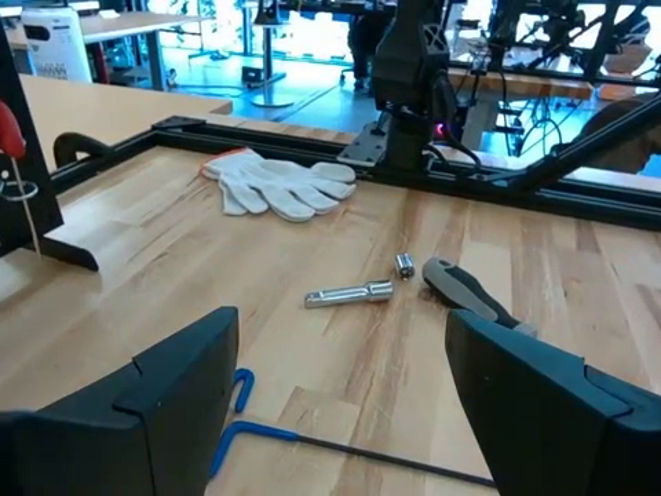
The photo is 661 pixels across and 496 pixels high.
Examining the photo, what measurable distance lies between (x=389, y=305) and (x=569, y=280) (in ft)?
0.581

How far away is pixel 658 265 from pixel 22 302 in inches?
22.60

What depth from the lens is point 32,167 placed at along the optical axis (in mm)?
342

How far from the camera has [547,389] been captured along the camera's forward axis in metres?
0.071

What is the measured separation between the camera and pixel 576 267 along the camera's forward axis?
43.4 cm

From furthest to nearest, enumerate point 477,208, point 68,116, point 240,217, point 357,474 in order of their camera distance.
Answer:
point 68,116, point 477,208, point 240,217, point 357,474

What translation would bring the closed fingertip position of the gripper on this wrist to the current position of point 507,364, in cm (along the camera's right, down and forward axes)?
(2.8, 0.1, -2.9)

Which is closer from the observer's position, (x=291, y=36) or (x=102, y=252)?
(x=102, y=252)

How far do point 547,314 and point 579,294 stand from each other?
51 millimetres

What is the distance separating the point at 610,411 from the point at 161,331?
1.018 feet

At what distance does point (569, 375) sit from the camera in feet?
0.238

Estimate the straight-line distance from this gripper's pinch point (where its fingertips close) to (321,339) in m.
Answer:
0.224

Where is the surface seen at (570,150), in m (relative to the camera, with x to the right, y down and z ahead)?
(0.261, -0.106, 0.502)

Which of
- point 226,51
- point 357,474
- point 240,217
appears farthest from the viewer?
point 226,51

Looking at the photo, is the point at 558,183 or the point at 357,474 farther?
the point at 558,183

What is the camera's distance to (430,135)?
0.554 metres

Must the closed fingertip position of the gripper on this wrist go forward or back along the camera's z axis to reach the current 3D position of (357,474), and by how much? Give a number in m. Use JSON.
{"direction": "forward", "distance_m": 0.131}

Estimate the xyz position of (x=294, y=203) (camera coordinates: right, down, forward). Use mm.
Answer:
(-41, -49, 493)

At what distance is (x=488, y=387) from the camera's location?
8.8 centimetres

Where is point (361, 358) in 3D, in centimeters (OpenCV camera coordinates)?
(2.1, 7.8, 31.5)

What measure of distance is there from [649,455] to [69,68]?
182.1cm

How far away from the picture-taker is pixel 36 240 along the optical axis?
361 millimetres

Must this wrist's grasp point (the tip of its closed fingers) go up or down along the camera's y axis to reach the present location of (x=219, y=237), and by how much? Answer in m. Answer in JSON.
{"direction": "up", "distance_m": 0.030}

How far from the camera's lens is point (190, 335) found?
8.6cm

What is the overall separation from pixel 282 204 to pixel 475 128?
1.733 metres

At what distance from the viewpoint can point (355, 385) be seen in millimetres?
294
